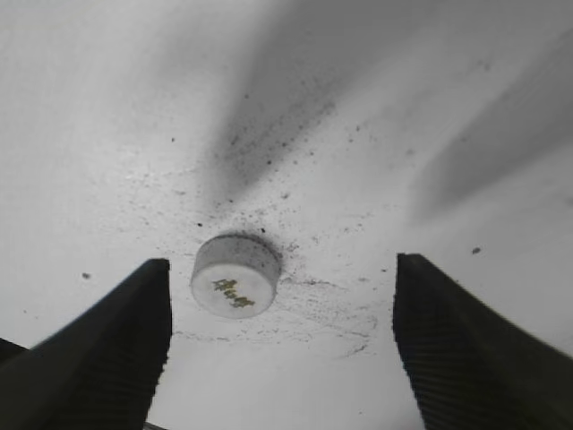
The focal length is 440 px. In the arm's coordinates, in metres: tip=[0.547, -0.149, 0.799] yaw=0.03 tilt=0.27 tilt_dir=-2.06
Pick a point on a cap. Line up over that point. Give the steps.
Cap: pixel (235, 275)
Spot straight below the gripper: (293, 229)
Offset right in the picture: about -0.017 m
Offset up in the picture: about -0.010 m
Picture right, in the arm's axes = (cos(yaw), sin(yaw)) = (cos(0.03), sin(0.03)) = (1.000, 0.030)
Picture up, in the arm's axes = (-sin(yaw), cos(yaw)) = (-0.030, 1.000)
Move = offset right * picture right + offset up * picture up = -0.017 * (1.000, 0.030) + (-0.010) * (-0.030, 1.000) = (-0.017, -0.011) m
Goal = tip + move = (0.547, -0.149) + (-0.017, -0.011) = (0.530, -0.160) m
Distance to move = sqrt((-0.017)^2 + (-0.011)^2) = 0.02025 m
Already lined up (within 0.02 m)? 0.02025 >= 0.02, so no
